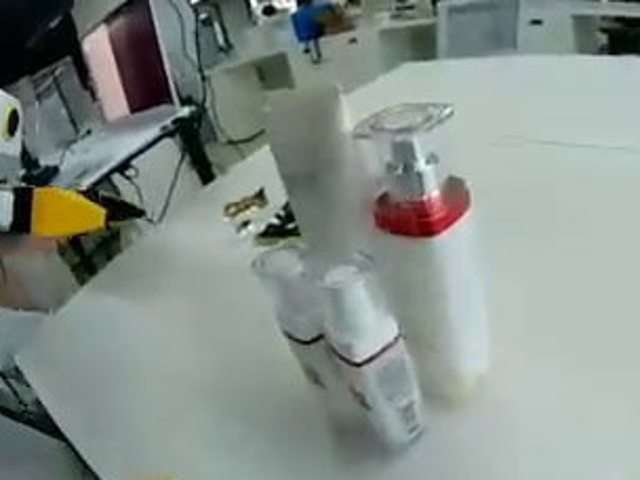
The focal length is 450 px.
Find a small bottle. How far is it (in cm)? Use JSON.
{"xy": [363, 333], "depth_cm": 18.8}
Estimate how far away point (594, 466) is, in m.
0.20
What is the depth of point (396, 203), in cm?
19.4
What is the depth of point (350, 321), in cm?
18.5
